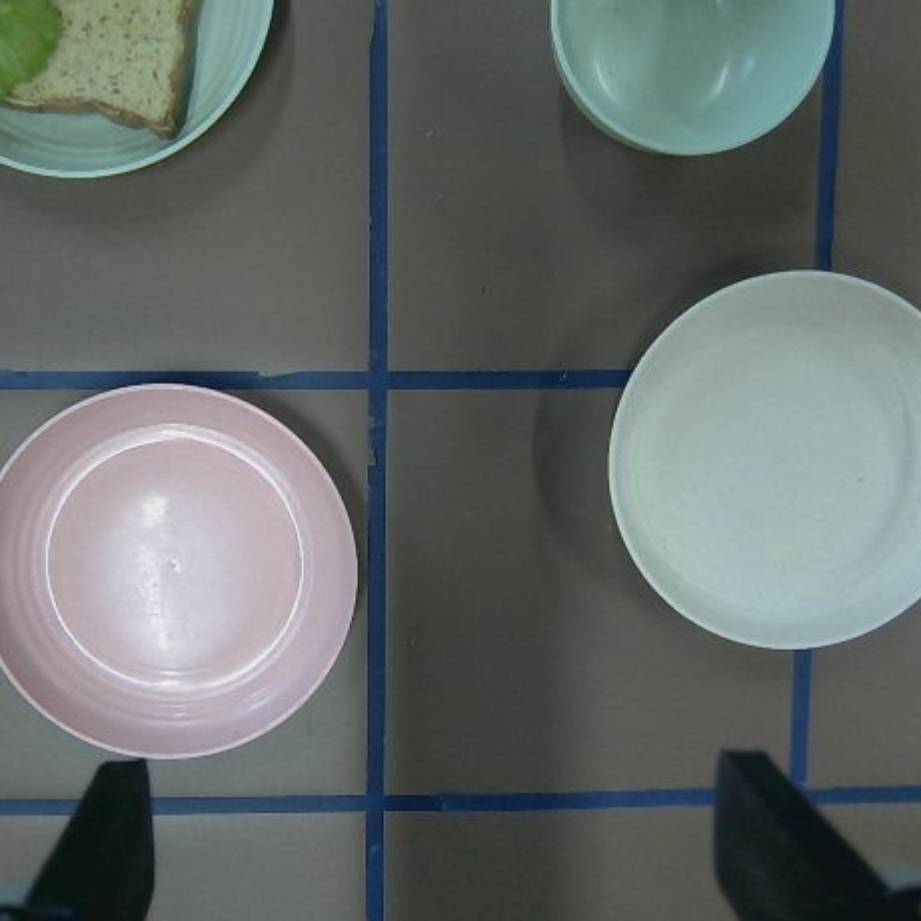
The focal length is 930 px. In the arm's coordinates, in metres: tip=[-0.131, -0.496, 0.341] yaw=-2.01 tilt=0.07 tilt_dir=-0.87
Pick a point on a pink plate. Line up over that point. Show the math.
Pink plate: at (164, 568)
Going straight down, the gripper lands at: (365, 515)
Error right in the image ≈ -0.112 m
Error up in the image ≈ -0.026 m
Image right, in the arm's axes = (cos(yaw), sin(yaw)) = (cos(-2.01), sin(-2.01)) = (-0.425, -0.905)
Image up, in the arm's axes = (-sin(yaw), cos(yaw)) = (0.905, -0.425)
Move = error right * image right + error up * image up = -0.112 * (-0.425, -0.905) + (-0.026) * (0.905, -0.425) = (0.024, 0.112) m
New position = tip + move = (-0.131, -0.496) + (0.024, 0.112) = (-0.107, -0.384) m
Distance to move = sqrt(0.024^2 + 0.112^2) = 0.115 m
Lined up already (within 0.02 m)? 0.115 >= 0.02, so no
